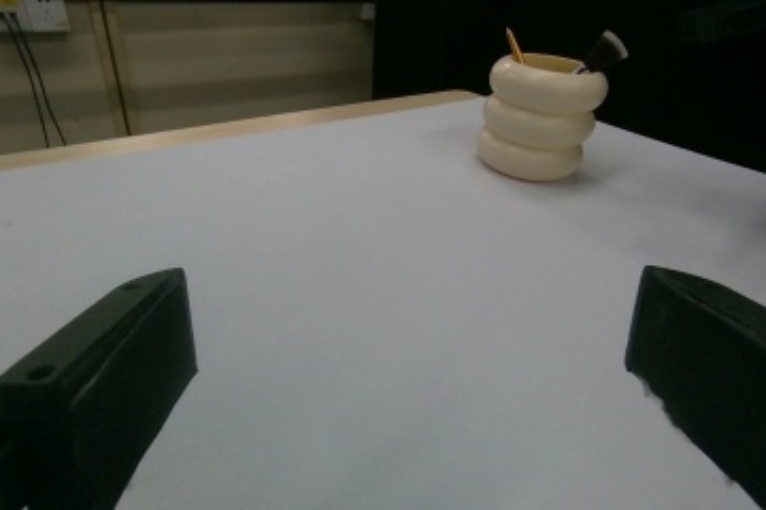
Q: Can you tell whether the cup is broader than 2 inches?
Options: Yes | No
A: Yes
